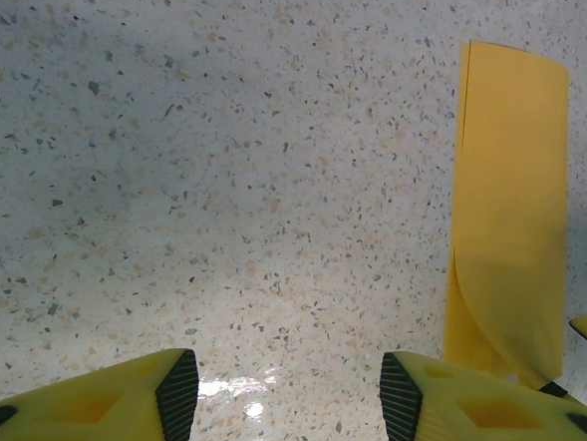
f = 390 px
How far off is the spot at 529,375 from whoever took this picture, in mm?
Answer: 251 mm, roughly.
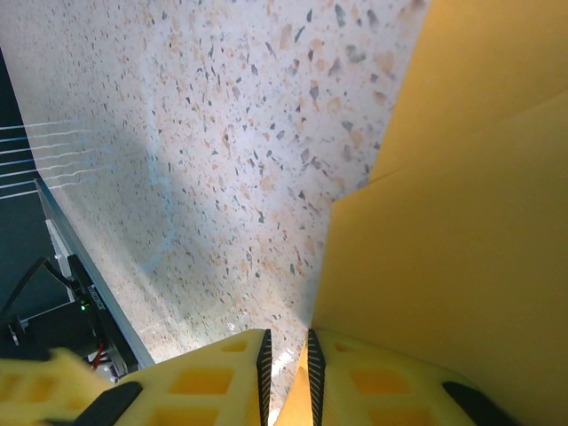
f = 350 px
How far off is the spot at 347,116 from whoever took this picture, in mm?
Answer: 68 mm, roughly.
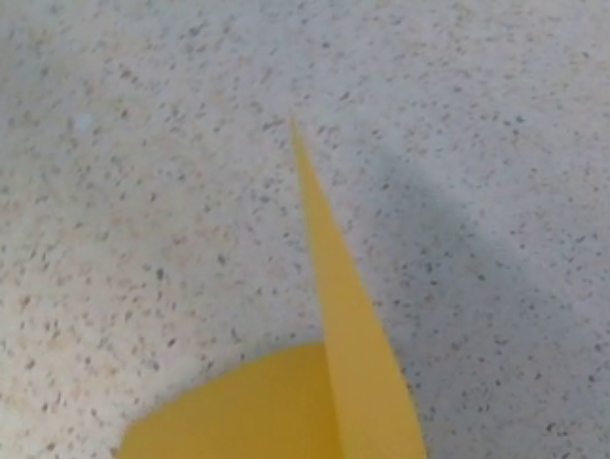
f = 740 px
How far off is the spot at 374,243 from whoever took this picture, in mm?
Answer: 353 mm, roughly.
